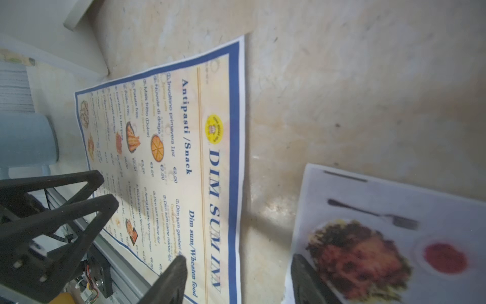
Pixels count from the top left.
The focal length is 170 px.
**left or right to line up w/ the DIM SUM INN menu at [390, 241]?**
Right

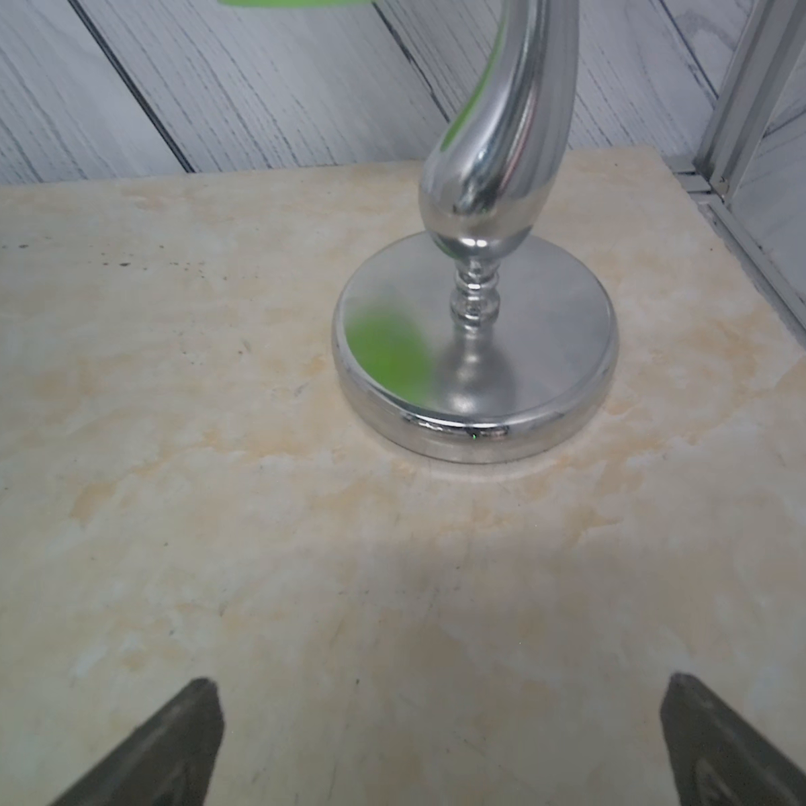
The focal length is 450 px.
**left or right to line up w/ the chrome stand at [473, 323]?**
Right

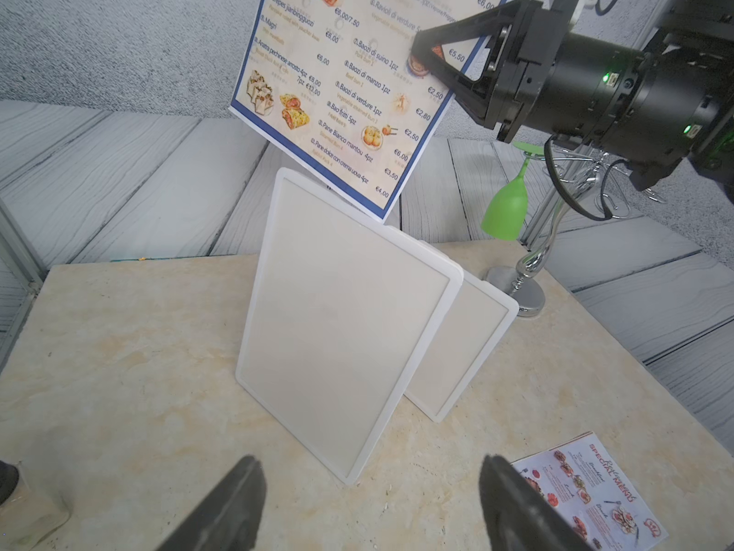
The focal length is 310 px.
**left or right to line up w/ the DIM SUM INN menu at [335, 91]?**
Left

